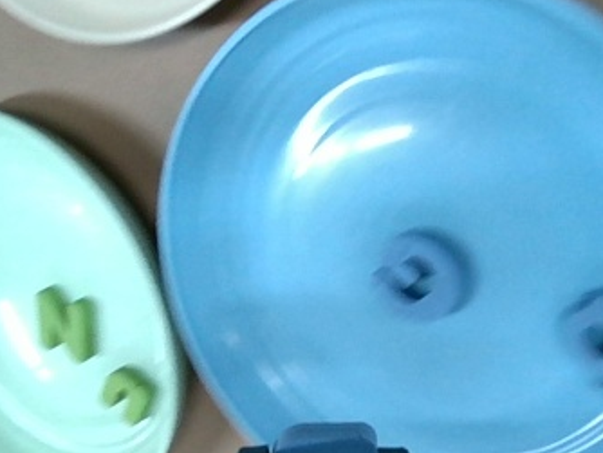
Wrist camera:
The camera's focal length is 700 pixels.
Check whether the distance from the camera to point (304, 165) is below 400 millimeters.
yes

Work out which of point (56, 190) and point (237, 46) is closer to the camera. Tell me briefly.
I'd say point (237, 46).

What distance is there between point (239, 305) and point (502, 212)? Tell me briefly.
116 millimeters or so.

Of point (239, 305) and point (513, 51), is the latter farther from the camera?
no

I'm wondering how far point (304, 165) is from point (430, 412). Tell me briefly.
Best guess: 103 millimeters.

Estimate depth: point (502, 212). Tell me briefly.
Looks like 222 millimeters.

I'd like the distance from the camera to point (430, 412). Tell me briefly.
The depth is 257 millimeters.

